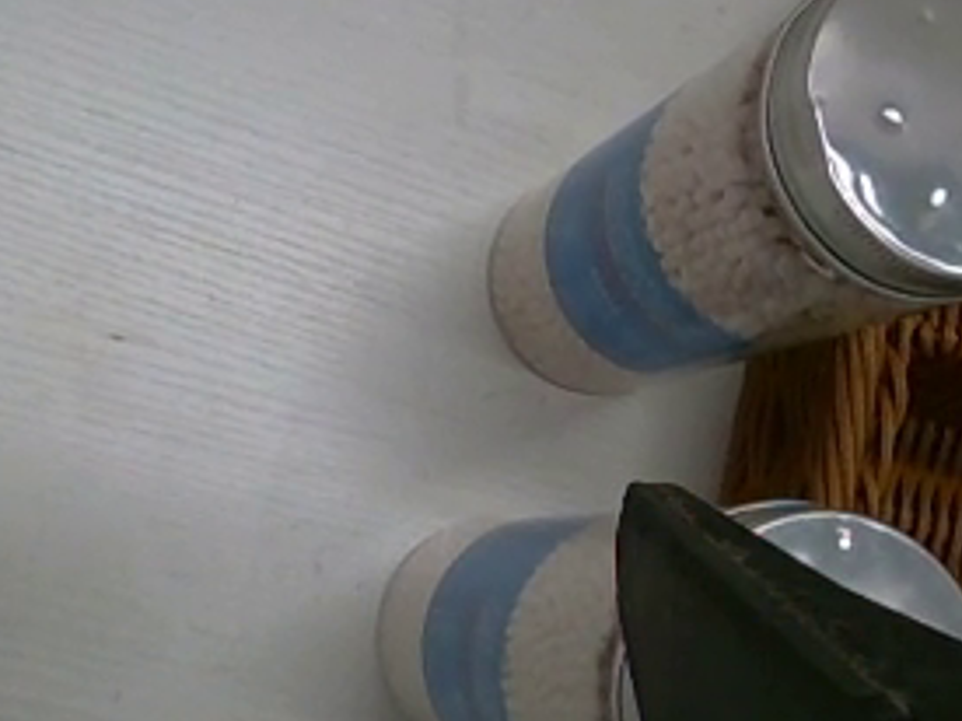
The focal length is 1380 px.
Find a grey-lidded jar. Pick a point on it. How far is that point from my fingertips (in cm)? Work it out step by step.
Where the fingertips would meet: at (228, 511), depth ~ 14.9 cm
Grey-lidded jar: at (890, 159), depth ~ 21.7 cm
Ahead = object depth - fingertip depth = 21.7 - 14.9 = 6.8 cm
Right of the fingertips ~ 10.3 cm
Down from the fingertips ~ -4.8 cm
Straight-line distance = sqrt(ahead**2 + right**2 + down**2) = sqrt(6.8**2 + 10.3**2 + (-4.8)**2) = 13.2 cm
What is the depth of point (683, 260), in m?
0.262
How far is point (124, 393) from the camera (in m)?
0.337
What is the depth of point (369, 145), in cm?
35.8
